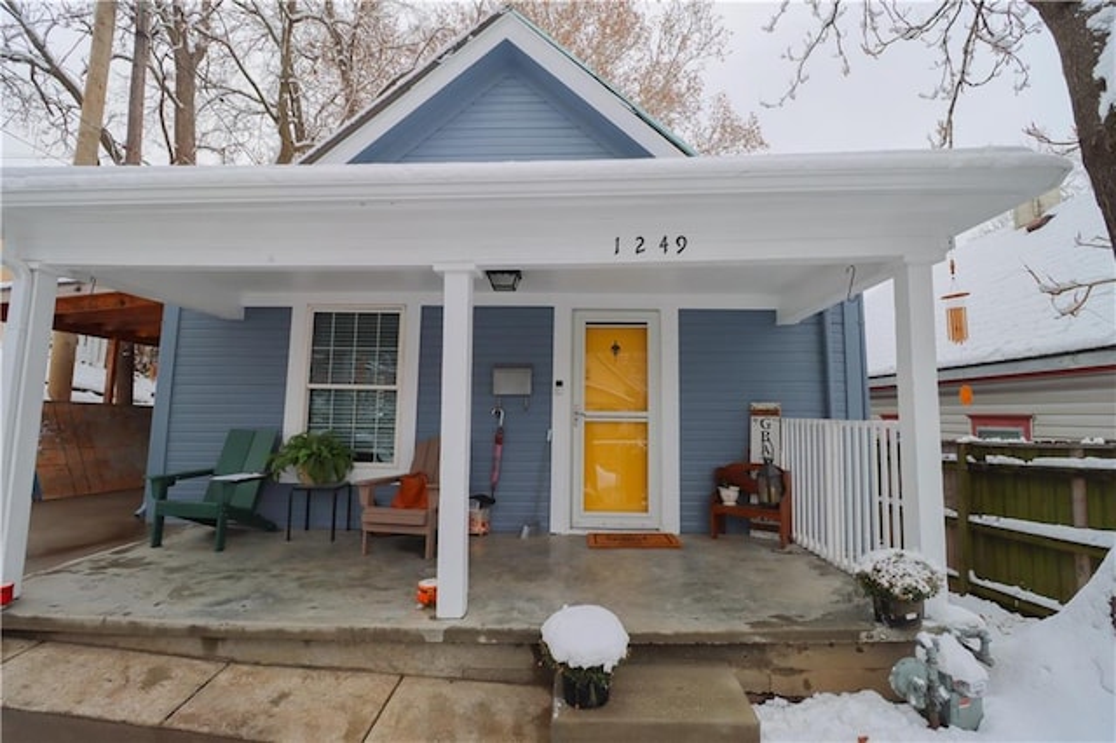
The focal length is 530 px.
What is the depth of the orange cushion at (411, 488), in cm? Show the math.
Edges: (391, 500), (428, 500)
Real size: about 30.4 cm
Apparent size = 428 - 391 = 37 px
Distance = focal length * real size / apparent size = 530 * 30.4 / 37 = 435.5 cm
